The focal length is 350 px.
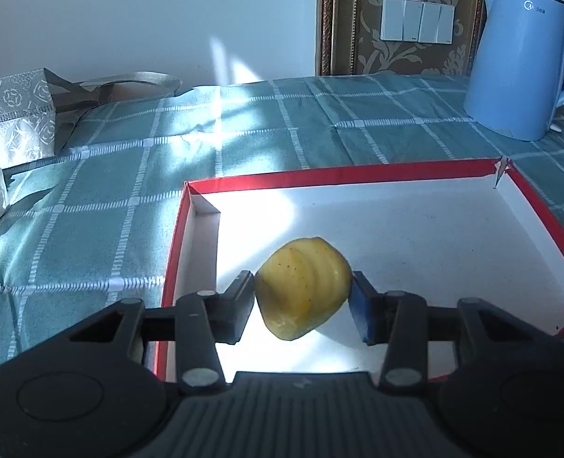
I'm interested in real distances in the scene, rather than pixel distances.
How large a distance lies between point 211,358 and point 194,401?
1.5 cm

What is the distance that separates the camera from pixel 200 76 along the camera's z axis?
2.158ft

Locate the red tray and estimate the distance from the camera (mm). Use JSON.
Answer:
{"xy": [550, 225], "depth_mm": 239}

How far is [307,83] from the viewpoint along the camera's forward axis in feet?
1.766

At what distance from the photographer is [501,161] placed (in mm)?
298

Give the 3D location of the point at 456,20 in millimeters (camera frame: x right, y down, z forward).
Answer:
(370, -440, 569)

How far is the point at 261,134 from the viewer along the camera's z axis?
406mm

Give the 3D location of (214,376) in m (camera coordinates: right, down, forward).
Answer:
(-0.014, 0.030, 0.065)

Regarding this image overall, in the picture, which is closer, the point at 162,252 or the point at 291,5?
the point at 162,252

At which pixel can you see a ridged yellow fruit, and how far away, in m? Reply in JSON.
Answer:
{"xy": [303, 294], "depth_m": 0.136}

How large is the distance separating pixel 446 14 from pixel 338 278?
0.694m

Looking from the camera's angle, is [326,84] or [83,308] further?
[326,84]

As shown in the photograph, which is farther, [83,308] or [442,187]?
[442,187]

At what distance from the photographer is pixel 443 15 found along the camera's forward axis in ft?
1.817

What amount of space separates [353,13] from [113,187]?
507 millimetres

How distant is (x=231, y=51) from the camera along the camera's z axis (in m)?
0.631

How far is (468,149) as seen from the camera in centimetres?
38.3

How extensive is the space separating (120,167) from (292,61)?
0.439 meters

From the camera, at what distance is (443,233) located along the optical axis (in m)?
0.276
